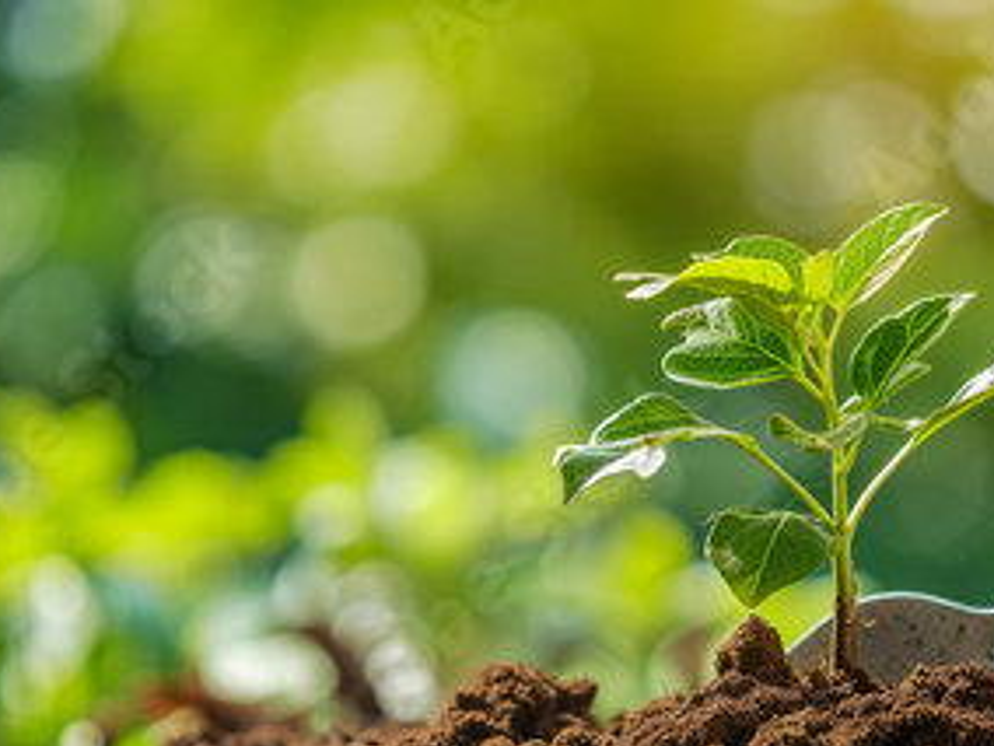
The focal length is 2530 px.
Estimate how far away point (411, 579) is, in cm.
109.0
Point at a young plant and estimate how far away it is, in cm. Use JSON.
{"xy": [799, 344], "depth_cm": 70.8}
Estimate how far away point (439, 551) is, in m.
1.093
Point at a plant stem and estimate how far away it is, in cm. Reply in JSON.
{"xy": [841, 520], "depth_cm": 70.5}
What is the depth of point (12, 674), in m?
1.058
